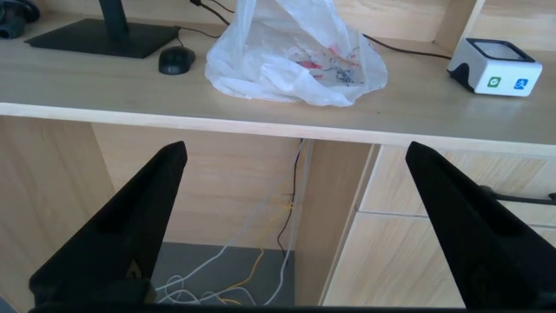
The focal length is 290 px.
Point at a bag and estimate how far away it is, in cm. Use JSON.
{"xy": [269, 69], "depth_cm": 35.3}
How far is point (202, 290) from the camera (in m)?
1.163
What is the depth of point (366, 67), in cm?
48.1
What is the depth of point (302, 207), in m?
1.065
